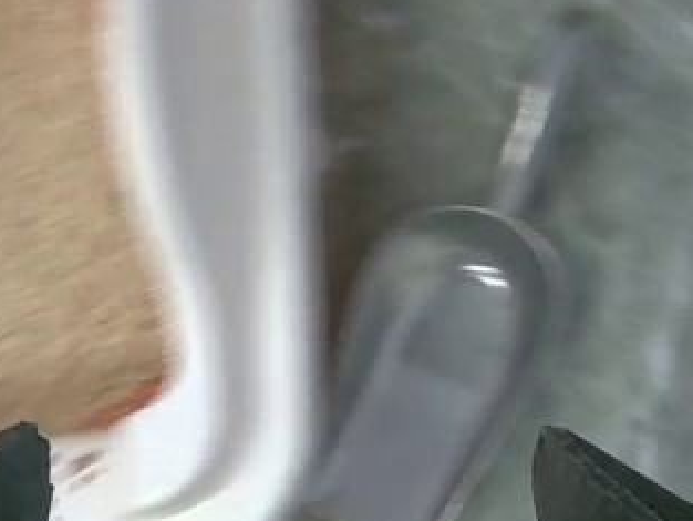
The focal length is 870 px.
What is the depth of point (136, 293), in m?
0.401
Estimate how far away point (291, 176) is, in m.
0.297
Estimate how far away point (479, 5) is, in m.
0.414
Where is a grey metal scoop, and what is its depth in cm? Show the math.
Position in the image: (459, 302)
Edges: (389, 234), (562, 318)
Apparent size = √((562 − 389)² + (318 − 234)²) = 192 px
Real size ≈ 8.4 cm
Distance from the camera = focal length × real size / apparent size = 870 × 8.4 / 192 = 38.1 cm
